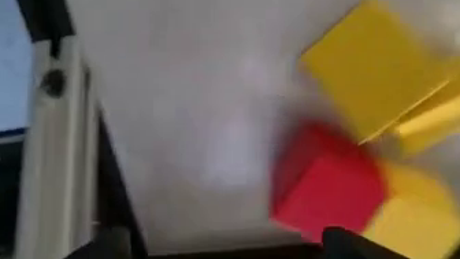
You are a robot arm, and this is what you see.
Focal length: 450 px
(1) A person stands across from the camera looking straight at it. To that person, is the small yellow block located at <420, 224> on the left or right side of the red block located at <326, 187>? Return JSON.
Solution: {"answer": "left"}
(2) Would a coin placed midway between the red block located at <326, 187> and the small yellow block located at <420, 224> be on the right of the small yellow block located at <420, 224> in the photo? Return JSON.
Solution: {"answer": "no"}
